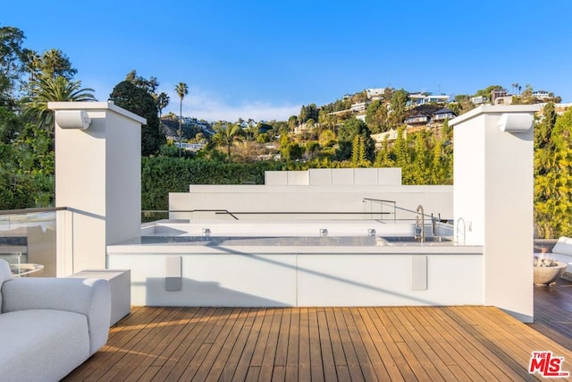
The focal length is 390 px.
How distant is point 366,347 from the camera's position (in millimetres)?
2584

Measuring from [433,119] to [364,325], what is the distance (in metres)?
49.2

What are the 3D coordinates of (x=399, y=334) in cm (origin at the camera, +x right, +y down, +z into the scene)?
(83, 105, 284)

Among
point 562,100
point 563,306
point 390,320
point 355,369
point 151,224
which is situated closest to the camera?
point 355,369

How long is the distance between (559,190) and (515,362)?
8.61 meters

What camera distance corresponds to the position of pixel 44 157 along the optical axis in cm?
1683

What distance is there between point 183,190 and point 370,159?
13.3 meters

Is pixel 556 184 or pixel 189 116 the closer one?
pixel 556 184

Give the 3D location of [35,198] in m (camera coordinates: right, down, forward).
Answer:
(-8.73, 0.25, 13.52)

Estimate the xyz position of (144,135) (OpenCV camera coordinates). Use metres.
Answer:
(-8.39, -3.28, 22.97)

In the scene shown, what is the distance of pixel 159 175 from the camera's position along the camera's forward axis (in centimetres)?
1642

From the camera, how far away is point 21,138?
1648cm

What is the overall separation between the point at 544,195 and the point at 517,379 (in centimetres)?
919

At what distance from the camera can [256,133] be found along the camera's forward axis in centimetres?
4069

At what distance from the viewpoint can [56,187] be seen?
11.5ft

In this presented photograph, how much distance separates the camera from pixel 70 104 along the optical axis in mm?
3477

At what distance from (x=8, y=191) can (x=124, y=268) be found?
1186cm

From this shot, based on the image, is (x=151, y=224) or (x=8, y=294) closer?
(x=8, y=294)

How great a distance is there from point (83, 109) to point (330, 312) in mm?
2847

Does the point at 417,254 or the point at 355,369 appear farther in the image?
the point at 417,254

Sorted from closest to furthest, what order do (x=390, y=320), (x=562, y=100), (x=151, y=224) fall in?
(x=390, y=320)
(x=151, y=224)
(x=562, y=100)

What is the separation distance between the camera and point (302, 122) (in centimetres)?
4838

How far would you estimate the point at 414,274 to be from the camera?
3.53 meters
